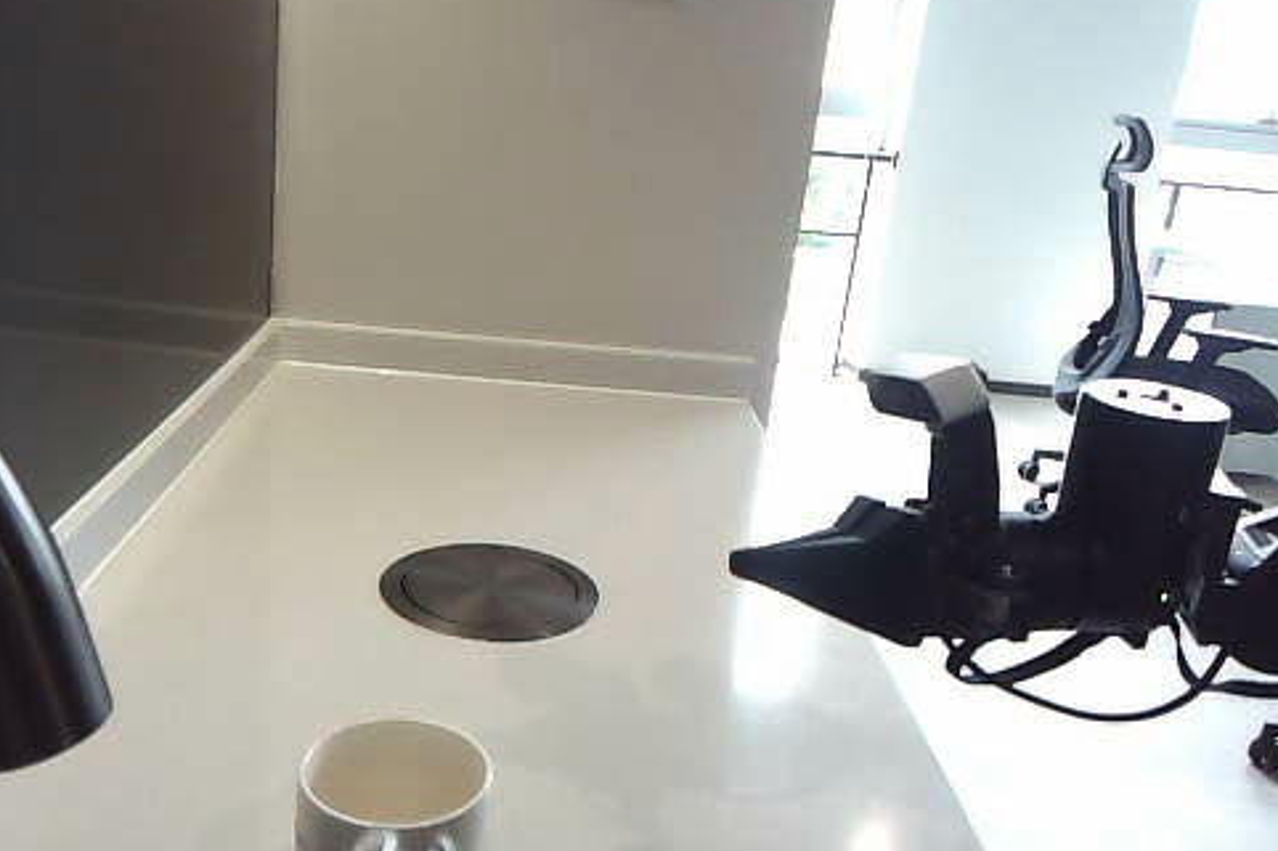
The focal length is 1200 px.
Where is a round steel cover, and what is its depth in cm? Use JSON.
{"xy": [489, 587], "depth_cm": 90.3}
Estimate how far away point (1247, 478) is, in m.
3.47
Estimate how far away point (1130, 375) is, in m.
3.18
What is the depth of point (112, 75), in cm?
85.3
